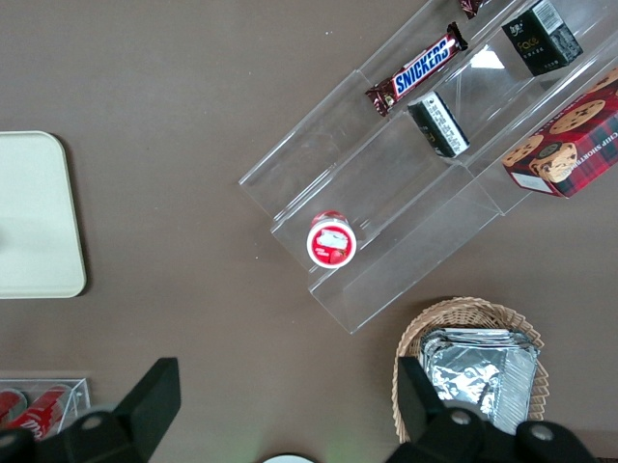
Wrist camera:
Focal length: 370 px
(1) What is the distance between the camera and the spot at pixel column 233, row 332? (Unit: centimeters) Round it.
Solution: Maybe 62 cm.
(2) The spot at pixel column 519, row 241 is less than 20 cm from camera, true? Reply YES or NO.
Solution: NO
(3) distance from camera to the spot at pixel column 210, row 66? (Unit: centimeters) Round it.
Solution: About 53 cm.
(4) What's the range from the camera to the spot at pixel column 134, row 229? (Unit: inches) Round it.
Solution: The spot at pixel column 134, row 229 sits about 23 in away.
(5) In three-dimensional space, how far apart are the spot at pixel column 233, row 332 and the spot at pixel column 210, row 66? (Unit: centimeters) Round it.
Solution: Approximately 42 cm.
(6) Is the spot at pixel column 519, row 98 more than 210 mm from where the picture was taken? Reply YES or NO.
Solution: YES
